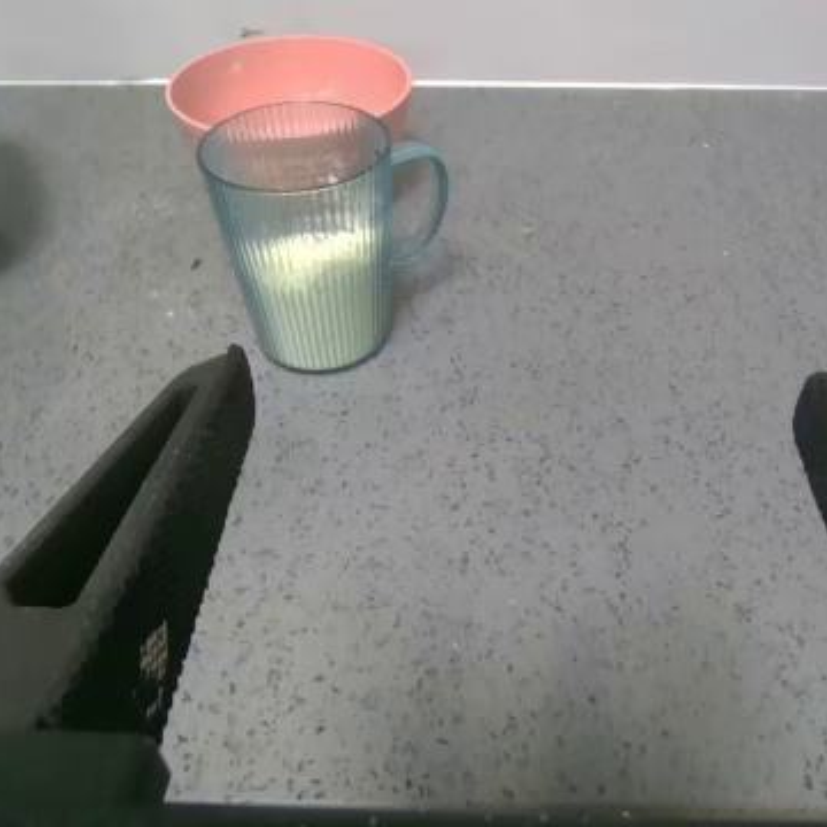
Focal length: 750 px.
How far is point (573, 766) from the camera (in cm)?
25.5
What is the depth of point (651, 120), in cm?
58.7
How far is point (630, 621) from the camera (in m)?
0.29
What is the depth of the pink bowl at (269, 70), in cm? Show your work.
Physical size ≈ 14.8 cm
Edge pixels: (166, 91), (409, 88)
Size in the image = √((409 - 166)² + (91 - 88)²) = 243 px
Distance = focal length · physical size / size in the image = 750 · 14.8 / 243 = 45.7 cm
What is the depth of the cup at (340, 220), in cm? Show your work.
Physical size ≈ 12.4 cm
Edge pixels: (301, 103), (381, 344)
Size in the image = √((381 - 301)² + (344 - 103)²) = 254 px
Distance = focal length · physical size / size in the image = 750 · 12.4 / 254 = 36.6 cm
